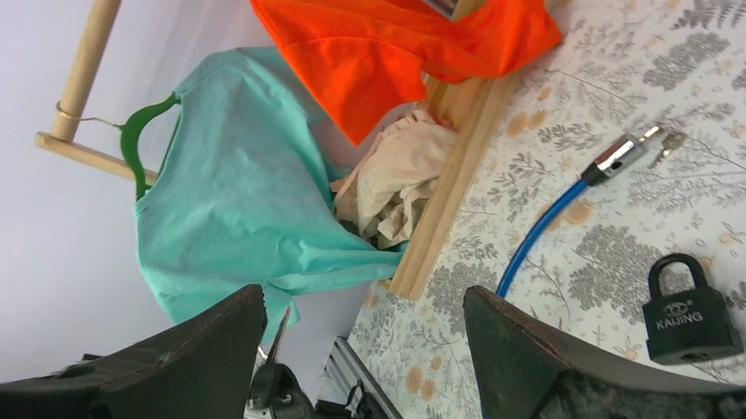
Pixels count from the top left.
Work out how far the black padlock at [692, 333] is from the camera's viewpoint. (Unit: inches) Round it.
approximately 12 inches

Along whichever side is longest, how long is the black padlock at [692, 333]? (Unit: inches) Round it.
approximately 3 inches

